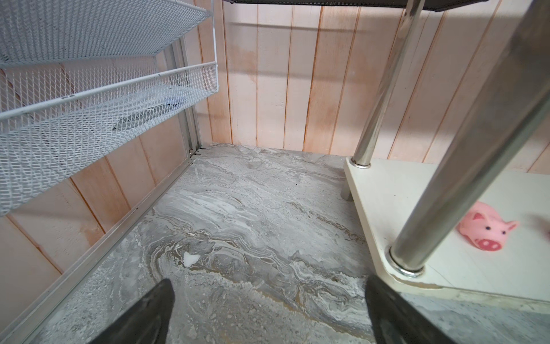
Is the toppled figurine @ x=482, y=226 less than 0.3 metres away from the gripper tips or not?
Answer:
yes
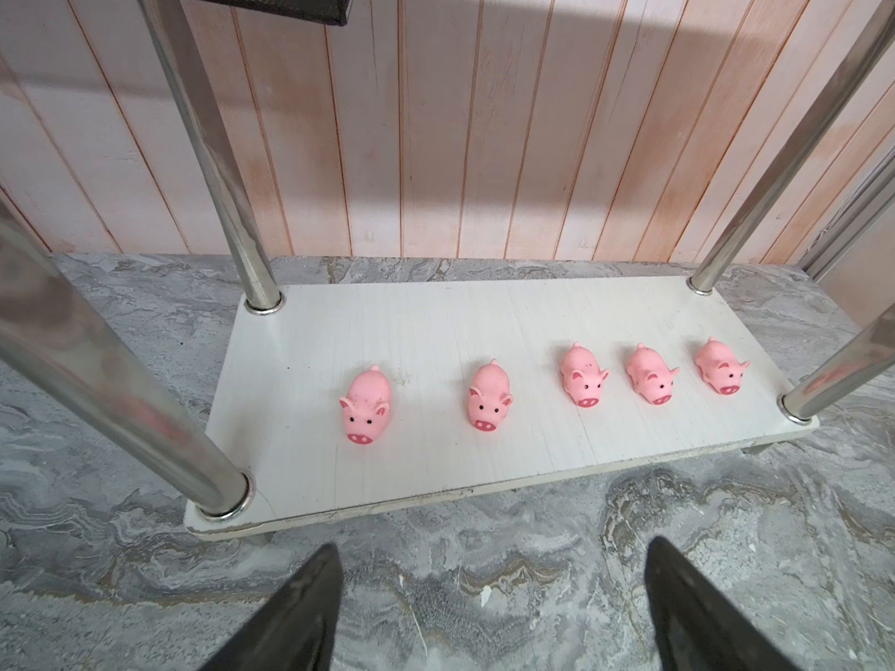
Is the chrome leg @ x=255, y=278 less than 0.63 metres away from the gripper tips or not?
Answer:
yes
